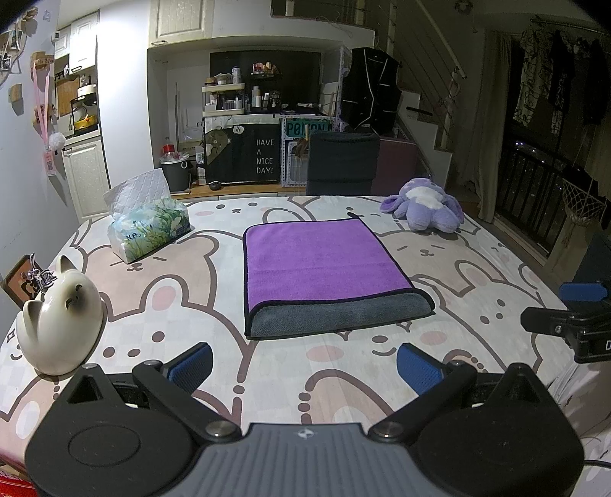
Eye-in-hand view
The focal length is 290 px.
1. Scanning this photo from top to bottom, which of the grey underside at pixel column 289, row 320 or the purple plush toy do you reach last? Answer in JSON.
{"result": "the grey underside"}
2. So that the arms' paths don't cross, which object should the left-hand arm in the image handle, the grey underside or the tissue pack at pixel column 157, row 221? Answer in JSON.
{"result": "the tissue pack"}
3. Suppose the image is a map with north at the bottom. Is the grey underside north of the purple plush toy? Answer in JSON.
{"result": "yes"}
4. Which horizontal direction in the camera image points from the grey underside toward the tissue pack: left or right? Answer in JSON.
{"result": "left"}
